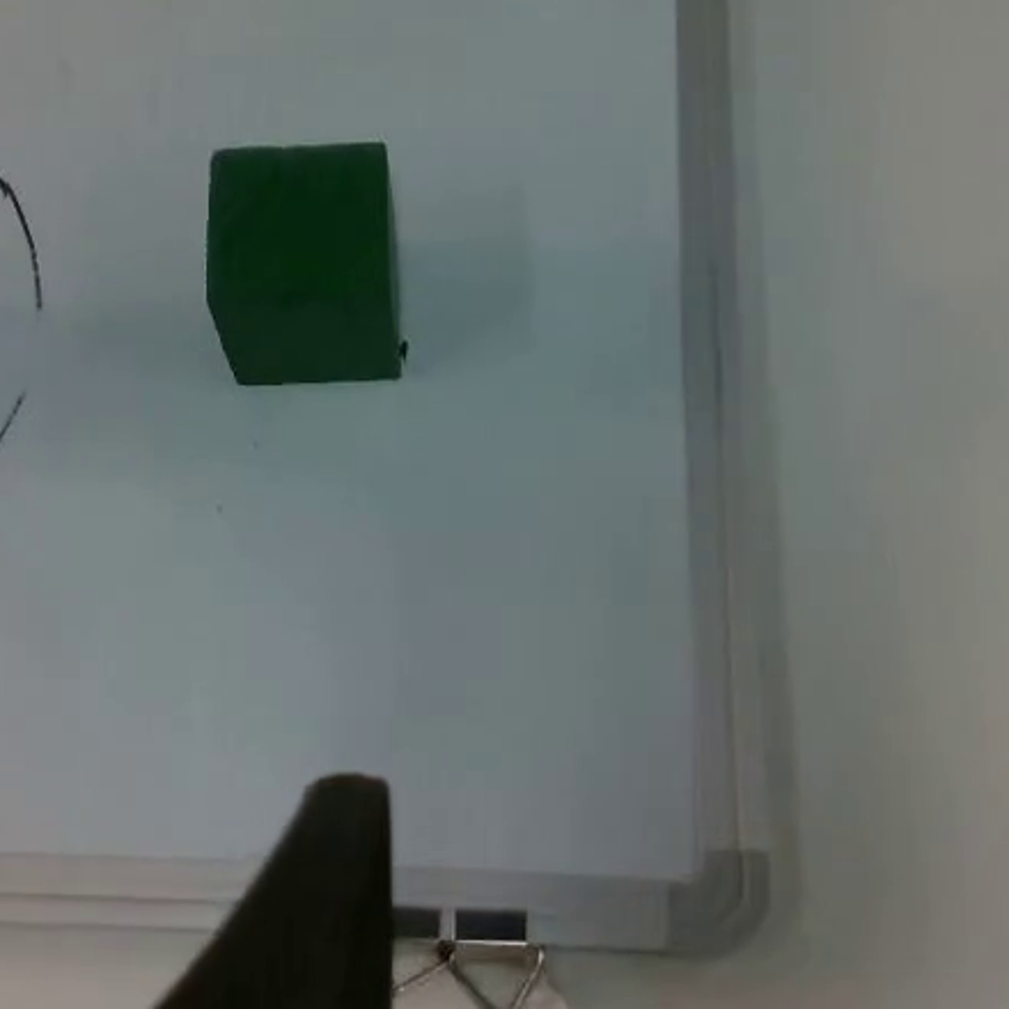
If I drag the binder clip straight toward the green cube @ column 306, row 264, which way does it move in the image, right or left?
Left.
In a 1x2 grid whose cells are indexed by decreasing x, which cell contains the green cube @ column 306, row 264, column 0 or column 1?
Column 1.
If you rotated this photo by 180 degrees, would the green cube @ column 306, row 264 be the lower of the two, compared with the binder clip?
Yes.
